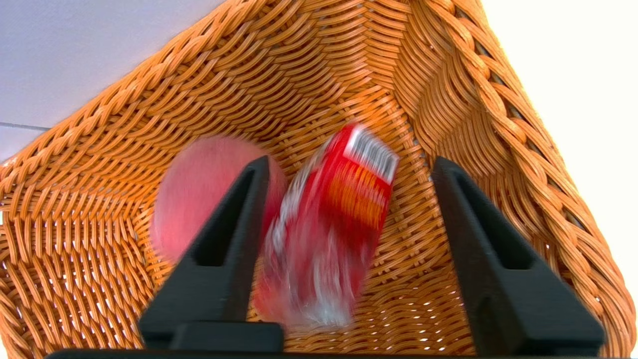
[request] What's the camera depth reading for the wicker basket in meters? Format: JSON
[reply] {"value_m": 0.158}
